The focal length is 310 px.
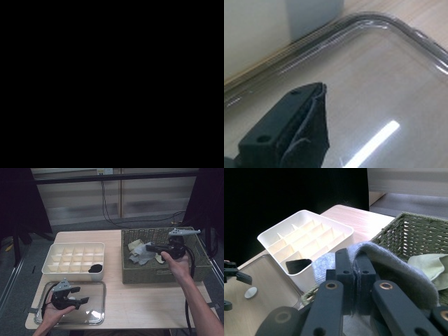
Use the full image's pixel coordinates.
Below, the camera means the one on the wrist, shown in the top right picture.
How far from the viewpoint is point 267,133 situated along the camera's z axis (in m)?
0.074

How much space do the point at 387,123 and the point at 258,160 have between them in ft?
0.356

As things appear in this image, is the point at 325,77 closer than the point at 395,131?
No

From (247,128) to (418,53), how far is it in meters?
0.111

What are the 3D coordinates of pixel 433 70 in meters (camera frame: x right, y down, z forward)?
(0.062, -0.009, 0.190)

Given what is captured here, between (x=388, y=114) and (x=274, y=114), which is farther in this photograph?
(x=388, y=114)

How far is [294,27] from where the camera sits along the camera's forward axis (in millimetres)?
188

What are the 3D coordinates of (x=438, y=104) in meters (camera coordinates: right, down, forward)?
(0.061, 0.012, 0.175)

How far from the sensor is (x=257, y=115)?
0.173m

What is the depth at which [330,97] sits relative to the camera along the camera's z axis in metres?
0.179

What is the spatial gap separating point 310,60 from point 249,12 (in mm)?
50

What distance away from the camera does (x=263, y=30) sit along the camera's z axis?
0.172 meters

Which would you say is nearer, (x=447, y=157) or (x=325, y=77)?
(x=447, y=157)

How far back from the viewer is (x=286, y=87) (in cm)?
18.3

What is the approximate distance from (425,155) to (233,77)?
0.112 m

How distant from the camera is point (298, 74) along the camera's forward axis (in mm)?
188

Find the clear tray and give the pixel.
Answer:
(430, 52)

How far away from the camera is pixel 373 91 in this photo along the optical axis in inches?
7.12
